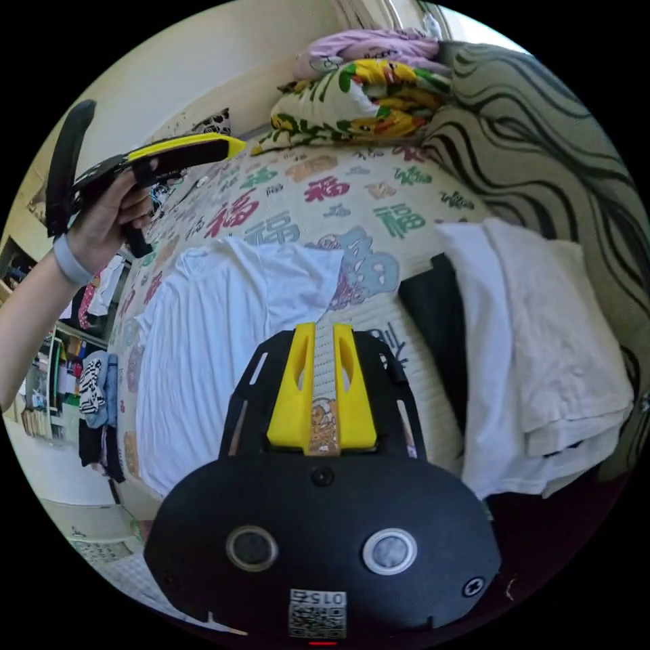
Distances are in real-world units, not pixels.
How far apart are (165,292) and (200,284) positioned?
180 mm

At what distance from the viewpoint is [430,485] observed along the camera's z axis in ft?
0.132

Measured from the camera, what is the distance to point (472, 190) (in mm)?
304

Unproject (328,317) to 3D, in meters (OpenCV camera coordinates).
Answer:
(0.002, -0.020, 0.271)

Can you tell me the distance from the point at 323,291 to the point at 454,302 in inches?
7.35

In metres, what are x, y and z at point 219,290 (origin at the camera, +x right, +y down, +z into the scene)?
(-0.221, -0.084, 0.349)

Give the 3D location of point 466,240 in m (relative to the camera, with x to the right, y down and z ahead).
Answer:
(0.173, -0.114, 0.183)

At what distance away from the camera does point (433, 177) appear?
0.340 m

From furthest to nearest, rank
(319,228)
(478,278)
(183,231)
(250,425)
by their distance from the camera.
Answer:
1. (183,231)
2. (319,228)
3. (478,278)
4. (250,425)

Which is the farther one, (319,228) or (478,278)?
(319,228)

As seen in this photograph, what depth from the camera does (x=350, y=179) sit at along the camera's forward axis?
38.9 centimetres

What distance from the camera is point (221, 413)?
0.857 ft

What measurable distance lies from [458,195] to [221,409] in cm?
64.5

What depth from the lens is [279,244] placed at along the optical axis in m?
0.348

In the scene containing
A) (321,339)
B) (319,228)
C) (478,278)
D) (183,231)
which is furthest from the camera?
(183,231)

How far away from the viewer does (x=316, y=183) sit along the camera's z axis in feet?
1.343

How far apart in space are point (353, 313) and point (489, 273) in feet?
0.605

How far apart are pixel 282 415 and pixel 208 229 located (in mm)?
621

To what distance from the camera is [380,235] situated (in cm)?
30.4

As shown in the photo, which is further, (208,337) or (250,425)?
(208,337)

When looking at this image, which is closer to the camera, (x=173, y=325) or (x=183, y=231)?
(x=173, y=325)

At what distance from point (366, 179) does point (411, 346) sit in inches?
16.48

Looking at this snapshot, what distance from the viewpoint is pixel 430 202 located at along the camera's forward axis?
0.314 m
